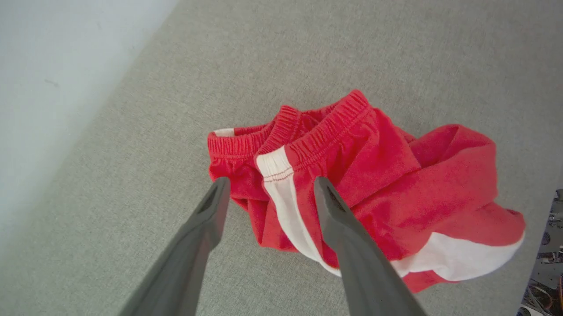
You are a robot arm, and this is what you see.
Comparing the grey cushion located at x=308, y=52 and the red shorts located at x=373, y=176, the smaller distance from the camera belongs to the red shorts.
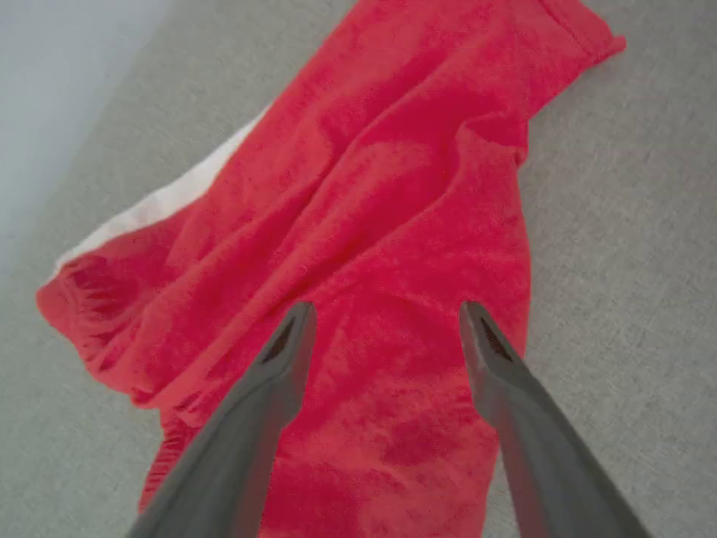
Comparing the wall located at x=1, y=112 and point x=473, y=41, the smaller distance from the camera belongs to point x=473, y=41.
